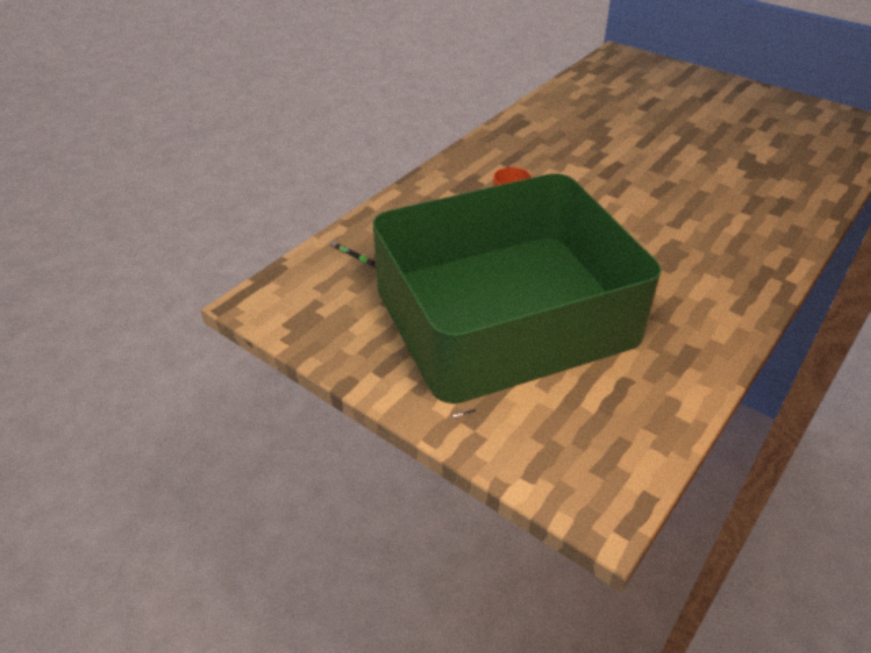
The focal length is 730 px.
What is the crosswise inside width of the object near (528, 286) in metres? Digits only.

0.268

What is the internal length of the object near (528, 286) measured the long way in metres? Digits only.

0.312

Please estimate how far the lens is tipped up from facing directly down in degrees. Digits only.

47

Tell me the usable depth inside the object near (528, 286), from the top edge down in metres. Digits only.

0.119

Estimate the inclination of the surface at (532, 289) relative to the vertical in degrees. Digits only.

90

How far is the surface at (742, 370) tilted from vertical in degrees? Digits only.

90

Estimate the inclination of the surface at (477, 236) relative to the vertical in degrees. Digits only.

0

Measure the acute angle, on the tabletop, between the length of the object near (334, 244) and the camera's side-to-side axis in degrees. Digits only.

37

